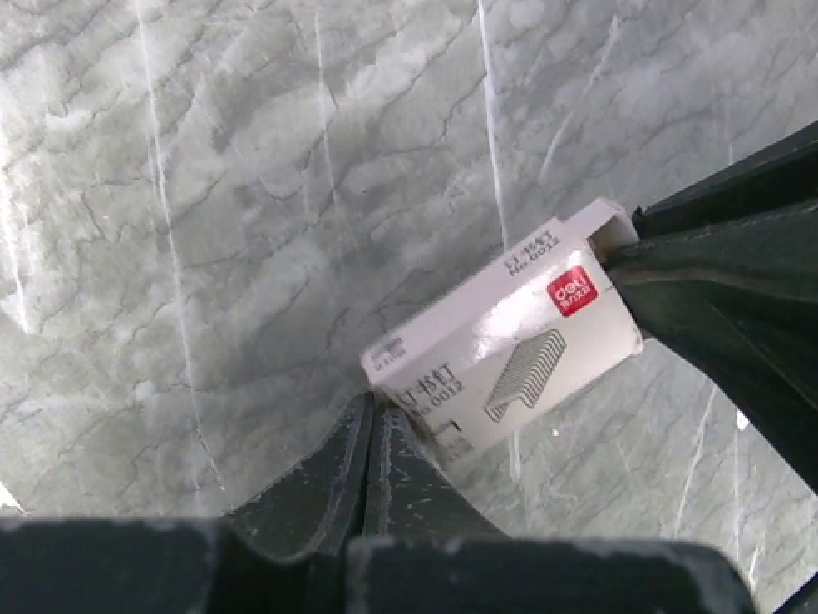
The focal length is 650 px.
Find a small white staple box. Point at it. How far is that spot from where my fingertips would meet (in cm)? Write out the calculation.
Where the fingertips would meet: pixel (377, 412), depth ≈ 14.9 cm
Small white staple box: pixel (522, 335), depth ≈ 13.6 cm
Forward = object depth − fingertip depth = 13.6 − 14.9 = -1.3 cm
Right of the fingertips ≈ 3.1 cm
Down from the fingertips ≈ -1.8 cm
Total distance = √(forward² + right² + down²) = √((-1.3)² + 3.1² + (-1.8)²) = 3.8 cm
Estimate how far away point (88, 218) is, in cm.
12.7
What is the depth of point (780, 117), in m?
0.19
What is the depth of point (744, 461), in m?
0.20
